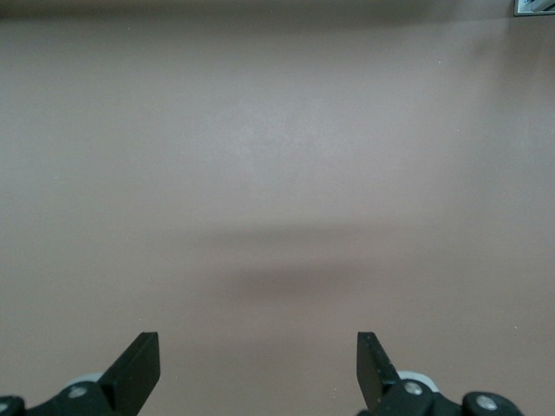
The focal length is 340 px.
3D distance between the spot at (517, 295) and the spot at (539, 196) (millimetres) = 176
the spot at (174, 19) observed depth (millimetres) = 540
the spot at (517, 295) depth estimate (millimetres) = 587
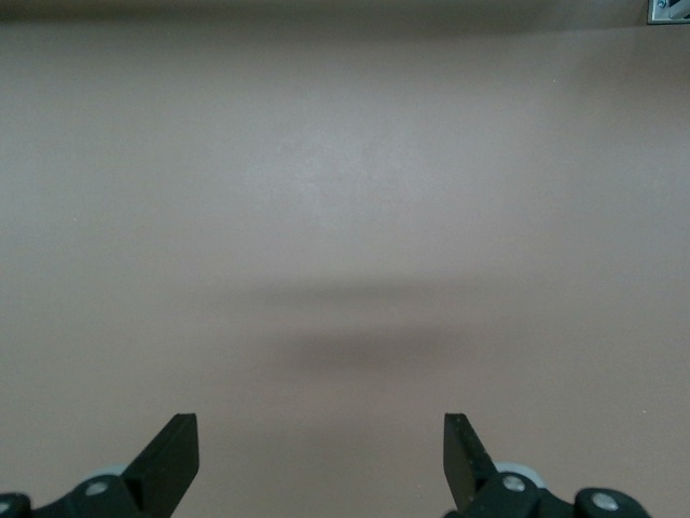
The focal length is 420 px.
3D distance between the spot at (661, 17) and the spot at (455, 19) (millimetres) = 262
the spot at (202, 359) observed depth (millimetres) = 592
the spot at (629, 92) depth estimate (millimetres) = 546
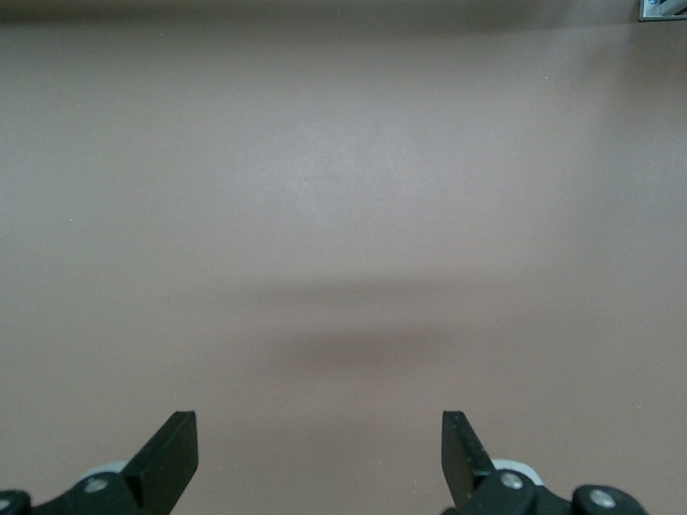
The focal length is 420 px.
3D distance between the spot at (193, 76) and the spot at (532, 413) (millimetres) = 664
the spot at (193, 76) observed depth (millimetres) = 548
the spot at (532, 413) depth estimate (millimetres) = 596
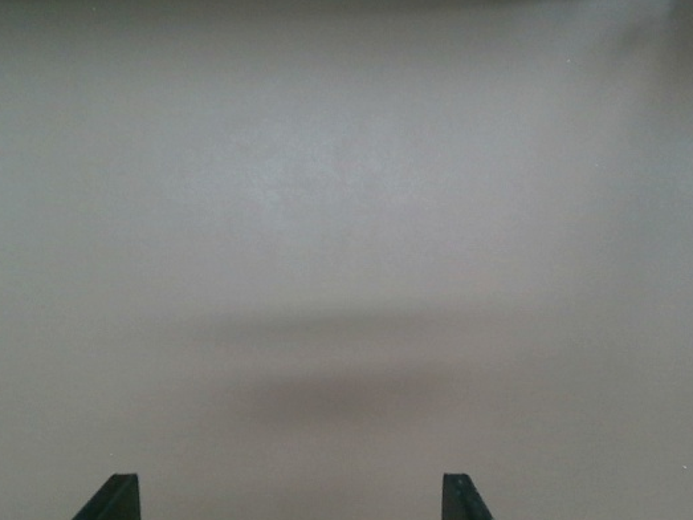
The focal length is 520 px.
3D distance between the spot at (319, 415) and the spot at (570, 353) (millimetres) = 294
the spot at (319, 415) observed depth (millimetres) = 580
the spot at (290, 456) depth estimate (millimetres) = 581
